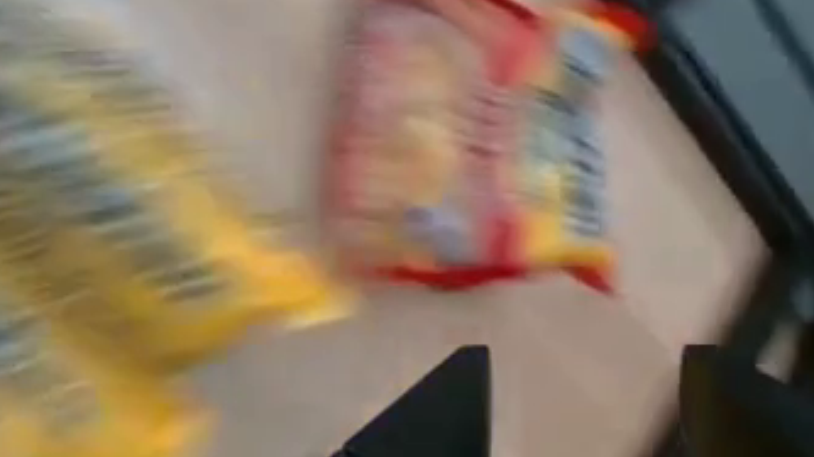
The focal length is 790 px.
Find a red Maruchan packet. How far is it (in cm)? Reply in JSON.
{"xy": [463, 169], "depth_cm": 30.1}
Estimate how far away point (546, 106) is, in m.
0.31
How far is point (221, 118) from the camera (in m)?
0.29
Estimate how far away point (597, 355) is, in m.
0.38
